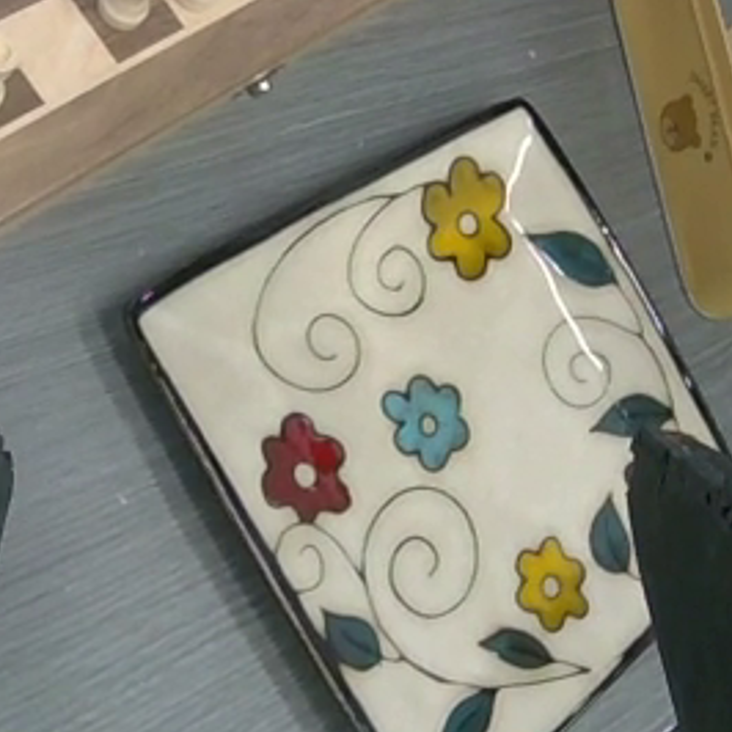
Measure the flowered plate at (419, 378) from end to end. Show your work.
Physical size ≈ 20.6 cm
Endpoints: (326, 204), (598, 689)
Apparent size = √((598 - 326)² + (689 - 204)²) = 556 px
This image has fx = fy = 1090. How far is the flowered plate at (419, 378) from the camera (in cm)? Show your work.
Distance from the camera = focal length · physical size / apparent size = 1090 · 20.6 / 556 = 40.4 cm
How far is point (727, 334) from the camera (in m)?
0.517
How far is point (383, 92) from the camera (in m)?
0.447
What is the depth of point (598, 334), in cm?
45.3
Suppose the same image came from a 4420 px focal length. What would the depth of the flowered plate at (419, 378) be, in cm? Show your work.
Distance from the camera = focal length · physical size / apparent size = 4420 · 20.6 / 556 = 163.8 cm
